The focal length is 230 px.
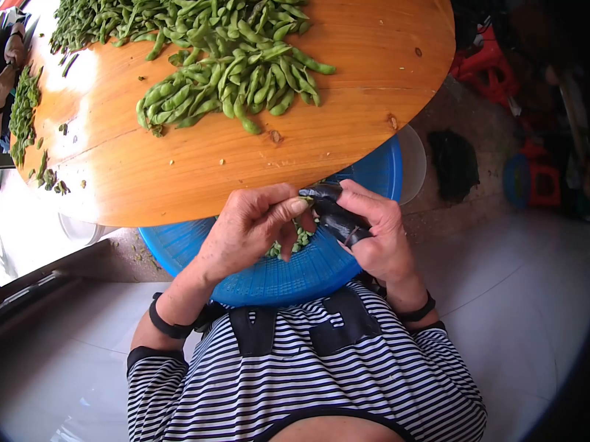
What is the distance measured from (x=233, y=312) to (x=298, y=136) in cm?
22.4

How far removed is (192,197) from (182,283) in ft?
0.353

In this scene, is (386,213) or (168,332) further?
(168,332)

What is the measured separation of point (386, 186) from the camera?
31.5 centimetres

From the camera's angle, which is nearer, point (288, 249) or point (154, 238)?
point (288, 249)

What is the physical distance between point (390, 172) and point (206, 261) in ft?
0.888

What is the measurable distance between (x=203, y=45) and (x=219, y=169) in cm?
16.7

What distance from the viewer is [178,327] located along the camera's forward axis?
9.56 inches

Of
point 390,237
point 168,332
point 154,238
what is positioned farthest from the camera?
point 154,238

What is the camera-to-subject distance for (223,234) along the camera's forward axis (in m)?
0.200

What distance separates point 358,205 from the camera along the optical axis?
21.0 centimetres

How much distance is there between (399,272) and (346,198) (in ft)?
0.305

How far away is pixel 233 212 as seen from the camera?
202mm

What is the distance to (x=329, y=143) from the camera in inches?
10.26

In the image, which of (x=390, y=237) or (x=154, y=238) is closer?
(x=390, y=237)

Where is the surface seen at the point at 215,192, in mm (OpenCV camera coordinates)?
(-95, -34, 258)

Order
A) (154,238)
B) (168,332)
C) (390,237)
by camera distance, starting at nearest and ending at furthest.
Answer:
(390,237) < (168,332) < (154,238)

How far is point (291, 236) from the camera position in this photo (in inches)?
9.84

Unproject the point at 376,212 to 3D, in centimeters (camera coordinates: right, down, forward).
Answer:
(7.8, -0.7, 20.6)

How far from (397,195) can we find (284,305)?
0.224 m

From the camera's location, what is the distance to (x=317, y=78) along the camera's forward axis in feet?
0.794

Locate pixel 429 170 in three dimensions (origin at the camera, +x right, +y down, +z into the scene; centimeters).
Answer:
(78.5, -27.4, 111.1)

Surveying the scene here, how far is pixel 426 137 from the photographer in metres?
1.063
